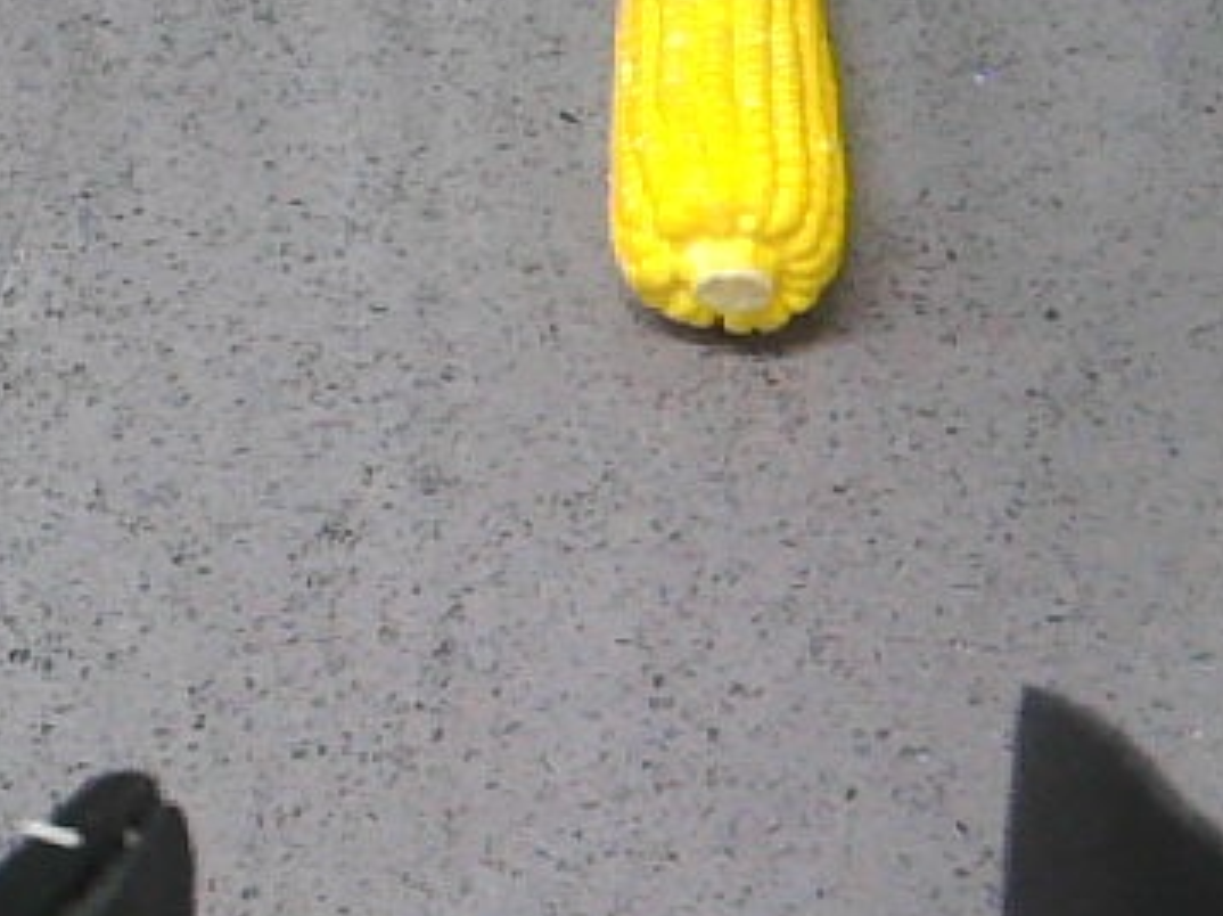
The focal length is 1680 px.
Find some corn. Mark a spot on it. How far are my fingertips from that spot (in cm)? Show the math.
Where the fingertips would meet: at (620, 883), depth: about 11.7 cm
Corn: at (729, 155), depth: about 35.0 cm
Forward = object depth - fingertip depth = 35.0 - 11.7 = 23.3 cm
Right of the fingertips: about 2.9 cm
Down from the fingertips: about -8.7 cm
Distance = sqrt(forward^2 + right^2 + down^2) = sqrt(23.3^2 + 2.9^2 + (-8.7)^2) = 25.0 cm
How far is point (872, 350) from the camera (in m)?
0.374
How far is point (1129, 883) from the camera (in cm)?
9.5
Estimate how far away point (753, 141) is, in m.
0.352
